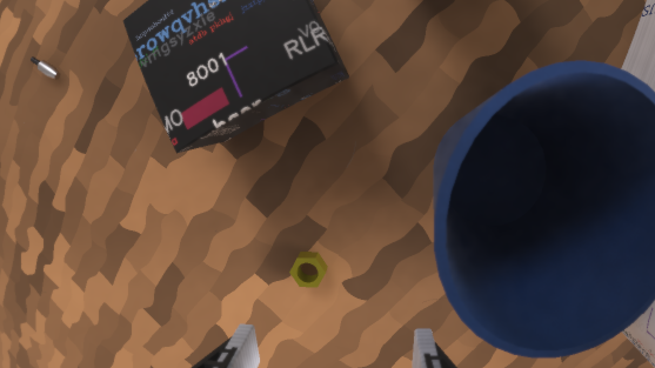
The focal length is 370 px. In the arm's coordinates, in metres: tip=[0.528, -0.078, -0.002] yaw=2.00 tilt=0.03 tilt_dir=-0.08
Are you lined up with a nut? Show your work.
Nut: at (303, 276)
Spot straight below the gripper: (346, 280)
Offset right in the picture ≈ -0.021 m
Offset up in the picture ≈ 0.004 m
Picture right, in the arm's axes = (cos(yaw), sin(yaw)) = (cos(2.00), sin(2.00)) = (-0.416, 0.909)
Picture up, in the arm's axes = (-sin(yaw), cos(yaw)) = (-0.909, -0.416)
Move = offset right × picture right + offset up × picture up = -0.021 × (-0.416, 0.909) + 0.004 × (-0.909, -0.416) = (0.005, -0.021) m
Target = tip + move = (0.528, -0.078) + (0.005, -0.021) = (0.533, -0.099) m
Length of the move = √(0.005² + (-0.021)²) = 0.022 m
Lined up (within 0.02 m)? 0.022 ≥ 0.02, so no
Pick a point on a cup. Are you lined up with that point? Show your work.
Cup: at (561, 208)
Spot straight below the gripper: (346, 280)
Offset right in the picture ≈ 0.100 m
Offset up in the picture ≈ 0.047 m
Picture right, in the arm's axes = (cos(yaw), sin(yaw)) = (cos(2.00), sin(2.00)) = (-0.416, 0.909)
Picture up, in the arm's axes = (-sin(yaw), cos(yaw)) = (-0.909, -0.416)
Move = offset right × picture right + offset up × picture up = 0.100 × (-0.416, 0.909) + 0.047 × (-0.909, -0.416) = (-0.084, 0.071) m
Target = tip + move = (0.528, -0.078) + (-0.084, 0.071) = (0.444, -0.007) m
Length of the move = √((-0.084)² + 0.071²) = 0.110 m
Lined up (within 0.02 m)? 0.110 ≥ 0.02, so no
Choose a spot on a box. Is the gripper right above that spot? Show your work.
Box: at (232, 45)
Spot straight below the gripper: (346, 280)
Offset right in the picture ≈ -0.034 m
Offset up in the picture ≈ 0.111 m
Picture right, in the arm's axes = (cos(yaw), sin(yaw)) = (cos(2.00), sin(2.00)) = (-0.416, 0.909)
Picture up, in the arm's axes = (-sin(yaw), cos(yaw)) = (-0.909, -0.416)
Move = offset right × picture right + offset up × picture up = -0.034 × (-0.416, 0.909) + 0.111 × (-0.909, -0.416) = (-0.087, -0.077) m
Target = tip + move = (0.528, -0.078) + (-0.087, -0.077) = (0.441, -0.155) m
Length of the move = √((-0.087)² + (-0.077)²) = 0.116 m
Lined up (within 0.02 m)? 0.116 ≥ 0.02, so no
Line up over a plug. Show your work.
Plug: at (46, 68)
Spot straight below the gripper: (346, 280)
Offset right in the picture ≈ -0.185 m
Offset up in the picture ≈ 0.131 m
Picture right, in the arm's axes = (cos(yaw), sin(yaw)) = (cos(2.00), sin(2.00)) = (-0.416, 0.909)
Picture up, in the arm's axes = (-sin(yaw), cos(yaw)) = (-0.909, -0.416)
Move = offset right × picture right + offset up × picture up = -0.185 × (-0.416, 0.909) + 0.131 × (-0.909, -0.416) = (-0.042, -0.223) m
Target = tip + move = (0.528, -0.078) + (-0.042, -0.223) = (0.486, -0.301) m
Length of the move = √((-0.042)² + (-0.223)²) = 0.227 m
Lined up before the move (within 0.02 m)? 0.227 ≥ 0.02, so no
